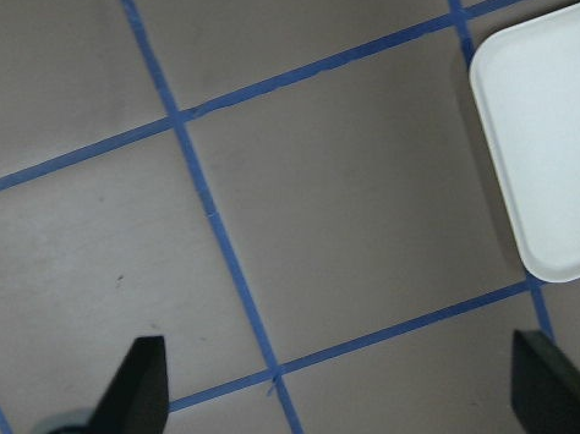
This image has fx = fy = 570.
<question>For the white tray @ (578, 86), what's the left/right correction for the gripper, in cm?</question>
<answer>It's 21.9 cm to the right.</answer>
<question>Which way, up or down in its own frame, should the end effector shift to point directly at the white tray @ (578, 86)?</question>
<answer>It's up in the gripper's frame.</answer>
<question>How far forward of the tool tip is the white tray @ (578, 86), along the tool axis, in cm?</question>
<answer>31.3 cm.</answer>
